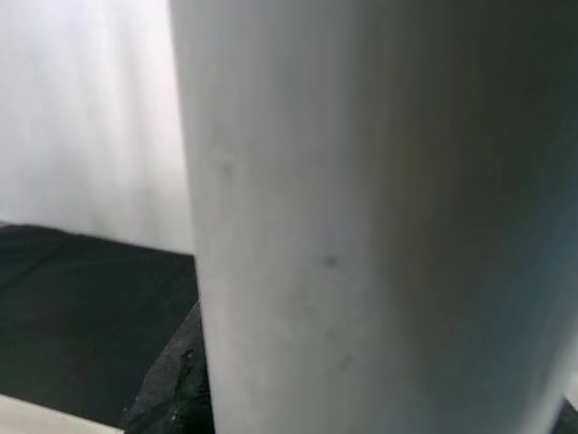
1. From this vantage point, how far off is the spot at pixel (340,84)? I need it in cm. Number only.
4.9
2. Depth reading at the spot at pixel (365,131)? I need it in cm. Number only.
4.8
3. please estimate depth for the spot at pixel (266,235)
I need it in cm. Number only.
5.3
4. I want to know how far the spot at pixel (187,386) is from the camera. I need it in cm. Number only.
6.2
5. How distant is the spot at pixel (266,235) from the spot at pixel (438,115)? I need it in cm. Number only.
2.3
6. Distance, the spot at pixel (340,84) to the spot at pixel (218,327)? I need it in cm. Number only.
3.9
